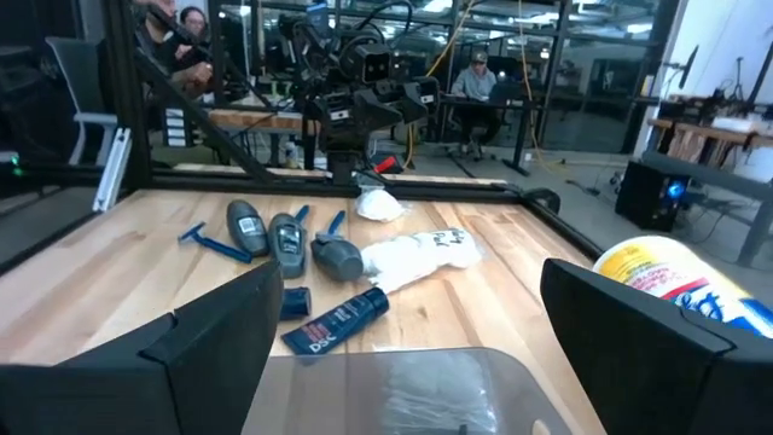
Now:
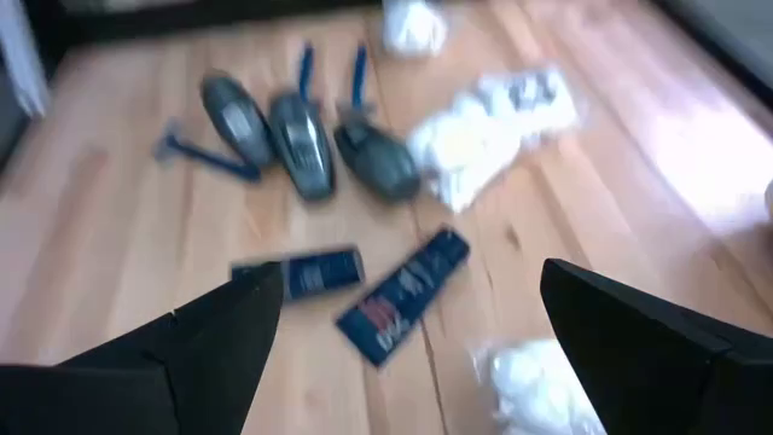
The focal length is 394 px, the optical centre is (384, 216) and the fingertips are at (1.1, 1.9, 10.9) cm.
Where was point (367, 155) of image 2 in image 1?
[330, 246]
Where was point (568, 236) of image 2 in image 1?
[462, 316]
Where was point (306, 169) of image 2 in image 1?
[287, 253]
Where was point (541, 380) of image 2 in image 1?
[423, 363]
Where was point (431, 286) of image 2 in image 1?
[357, 317]
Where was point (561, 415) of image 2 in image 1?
[432, 381]
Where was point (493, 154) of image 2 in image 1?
[417, 265]
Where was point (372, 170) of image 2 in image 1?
[330, 254]
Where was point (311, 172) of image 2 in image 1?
[290, 255]
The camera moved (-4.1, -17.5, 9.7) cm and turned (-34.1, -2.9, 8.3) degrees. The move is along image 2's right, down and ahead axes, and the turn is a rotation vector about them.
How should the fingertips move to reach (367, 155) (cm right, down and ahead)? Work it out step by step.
Same point in image 1: (330, 246)
Lens distortion: small
Corrected for the turn = (330, 246) rotated by (34.1, 2.9, -8.3) degrees = (331, 0)
Shift in y = 0 - 155 = -155 px
Pixels from centre = 0 - 216 = -216 px
Depth = (focal length * move down - pixels from centre * move ahead) / shift = (394 * (-17.5) - (-216) * 9.7) / (-155) = (-6895 - (-2095.2)) / (-155) = -4799.8 / (-155) = 31.0 cm
Right of the camera = (x - centre x) * depth / focal length = (367 - 384) * 31.0 / 394 = -1.3 cm
Down from the camera = (y - centre y) * depth / focal length = (155 - 216) * 31.0 / 394 = -4.8 cm
From the fingertips = (right, down, depth) - fingertips = (-1.3, -4.8, 31.0) - (1.1, 1.9, 10.9) = (-2.4, -6.7, 20.1) cm
If I closed now, would that point be between the fingertips? no
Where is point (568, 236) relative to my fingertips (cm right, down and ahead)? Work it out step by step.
Same point in image 1: (462, 316)
Lens distortion: small
Corrected for the turn = (462, 316) rotated by (34.1, 2.9, -8.3) degrees = (483, 59)
Shift in y = 59 - 236 = -177 px
Pixels from centre = 59 - 216 = -157 px
Depth = (focal length * move down - pixels from centre * move ahead) / shift = (394 * (-17.5) - (-157) * 9.7) / (-177) = (-6895 - (-1522.9)) / (-177) = -5372.1 / (-177) = 30.4 cm
Right of the camera = (x - centre x) * depth / focal length = (568 - 384) * 30.4 / 394 = 14.2 cm
Down from the camera = (y - centre y) * depth / focal length = (236 - 216) * 30.4 / 394 = 1.5 cm
From the fingertips = (right, down, depth) - fingertips = (14.2, 1.5, 30.4) - (1.1, 1.9, 10.9) = (13.1, -0.4, 19.5) cm
If I closed now, would that point be between the fingertips? no
